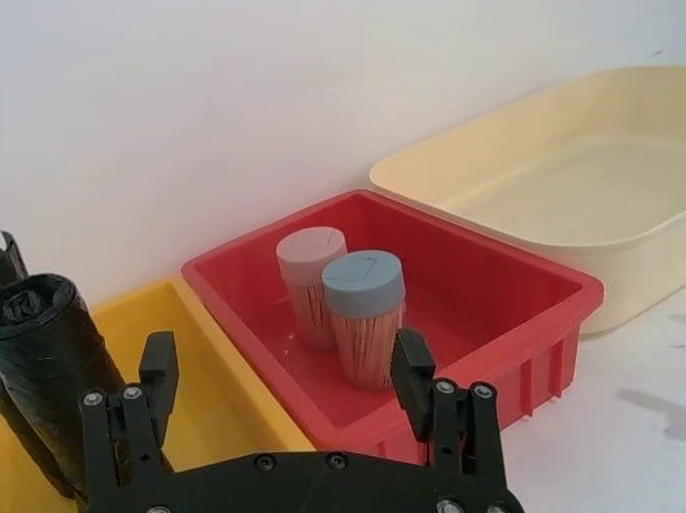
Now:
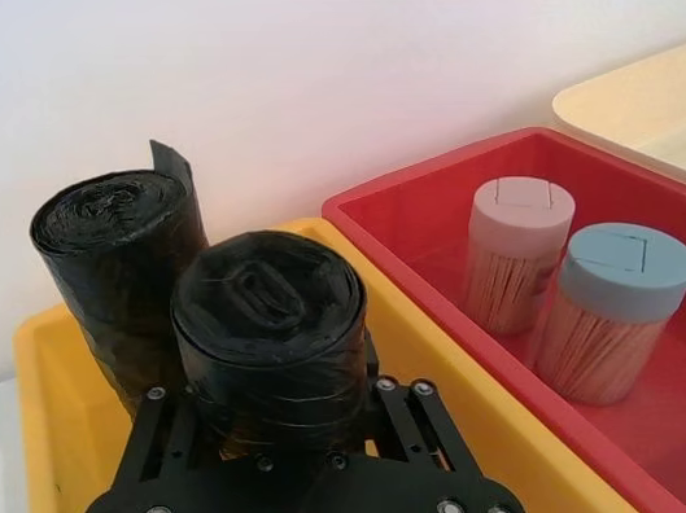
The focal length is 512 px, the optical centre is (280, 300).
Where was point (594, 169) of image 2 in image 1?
[392, 215]
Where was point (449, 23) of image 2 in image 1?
[272, 123]
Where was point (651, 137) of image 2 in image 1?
[485, 185]
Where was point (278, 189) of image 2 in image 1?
[153, 259]
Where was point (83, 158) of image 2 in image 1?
out of view
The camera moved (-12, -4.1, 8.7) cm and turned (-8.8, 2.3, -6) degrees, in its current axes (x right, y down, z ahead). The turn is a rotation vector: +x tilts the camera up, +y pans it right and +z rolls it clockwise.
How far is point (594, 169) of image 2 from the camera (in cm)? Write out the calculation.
In image 1: (392, 215)
Lens distortion: small
Corrected for the turn = (392, 215) rotated by (8.8, -2.3, 6) degrees = (387, 144)
Shift in x = 387 - 594 = -207 px
Pixels from centre = 387 - 280 = 107 px
Depth = (focal length * move right - pixels from centre * move ahead) / shift = (512 * (-12) - 107 * 8.7) / (-207) = (-6144 - 930.9) / (-207) = -7074.9 / (-207) = 34.2 cm
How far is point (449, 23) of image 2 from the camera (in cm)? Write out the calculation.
In image 1: (272, 123)
Lens distortion: small
Corrected for the turn = (272, 123) rotated by (8.8, -2.3, 6) degrees = (274, 28)
Shift in x = 274 - 449 = -175 px
Pixels from centre = 274 - 280 = -6 px
Depth = (focal length * move right - pixels from centre * move ahead) / shift = (512 * (-12) - (-6) * 8.7) / (-175) = (-6144 - (-52.2)) / (-175) = -6091.8 / (-175) = 34.8 cm
